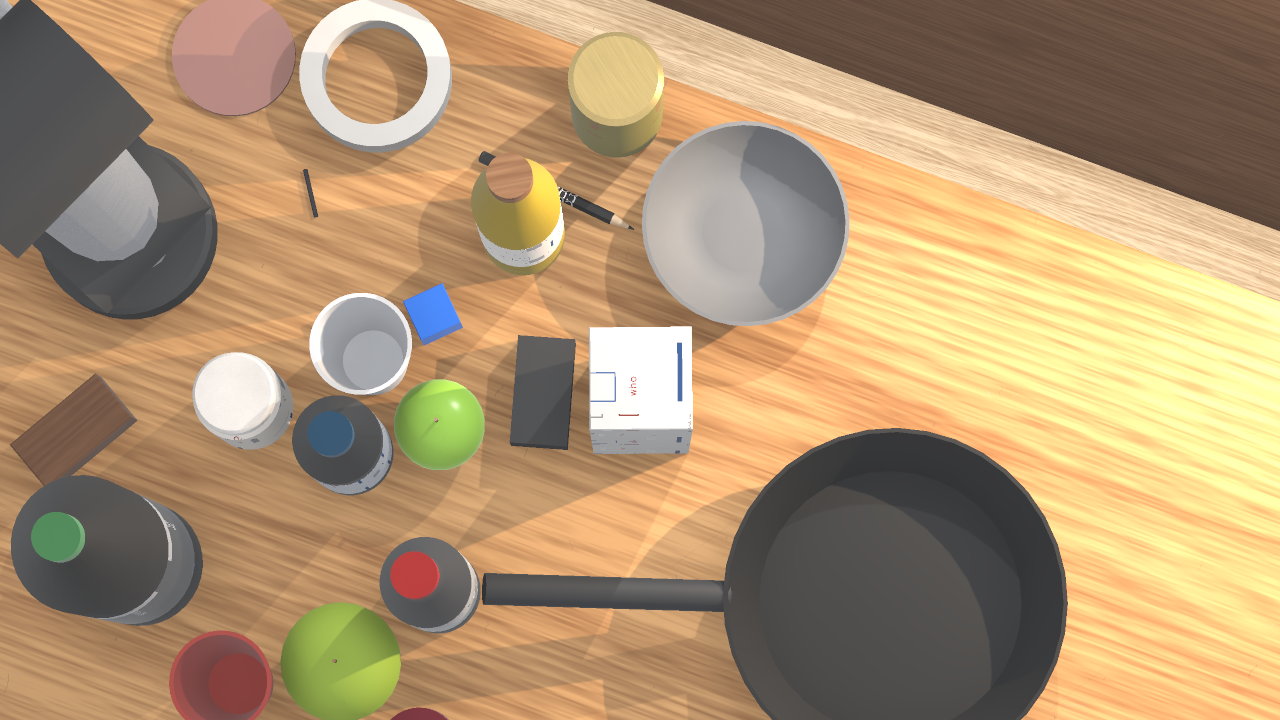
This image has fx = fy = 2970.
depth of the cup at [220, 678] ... 6.9 ft
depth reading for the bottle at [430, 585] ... 6.2 ft
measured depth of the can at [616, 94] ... 6.7 ft
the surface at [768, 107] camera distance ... 10.1 ft
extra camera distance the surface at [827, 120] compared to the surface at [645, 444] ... 3.3 ft
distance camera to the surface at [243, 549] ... 6.9 ft
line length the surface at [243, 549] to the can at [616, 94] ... 1.4 ft
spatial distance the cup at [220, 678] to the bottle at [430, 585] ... 0.9 ft
